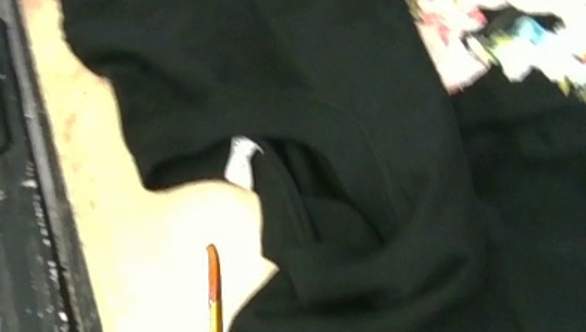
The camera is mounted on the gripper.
Q1. Tell me how far into the scene the point at <436, 104> sits, measured from the camera. Report lengths in centimetres.
A1. 31 centimetres

Q2. Estimate the distance that separates the point at <72, 219> and the point at <185, 127>. Report lengths in centimetres.
A2. 12 centimetres

Q3. Now determine: the point at <72, 219> or the point at <528, 90>, which is farther from the camera?
A3. the point at <72, 219>

